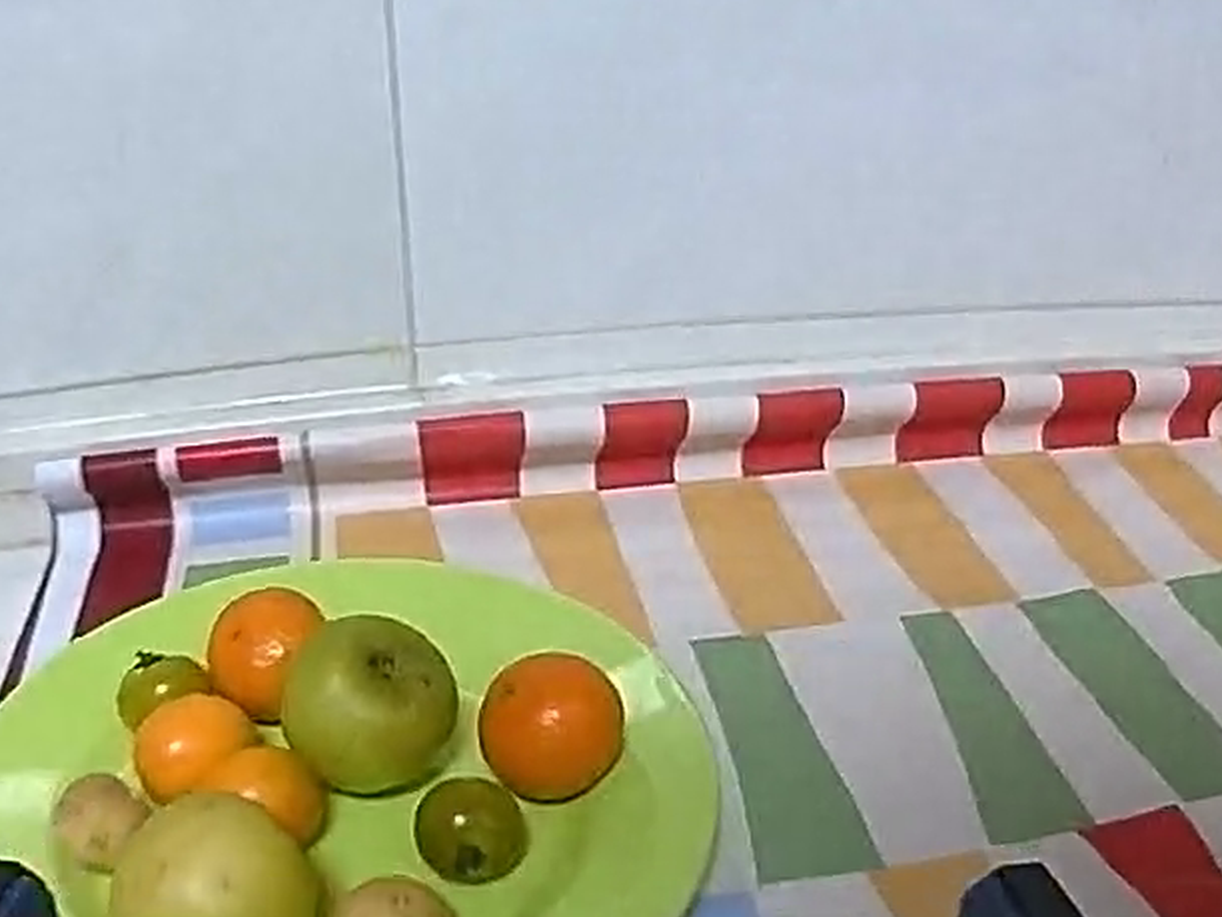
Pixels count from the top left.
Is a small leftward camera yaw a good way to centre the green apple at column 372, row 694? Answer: yes
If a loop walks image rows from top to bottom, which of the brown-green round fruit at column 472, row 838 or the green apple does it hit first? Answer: the green apple
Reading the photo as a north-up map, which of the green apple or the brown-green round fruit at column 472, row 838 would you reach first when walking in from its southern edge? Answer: the brown-green round fruit
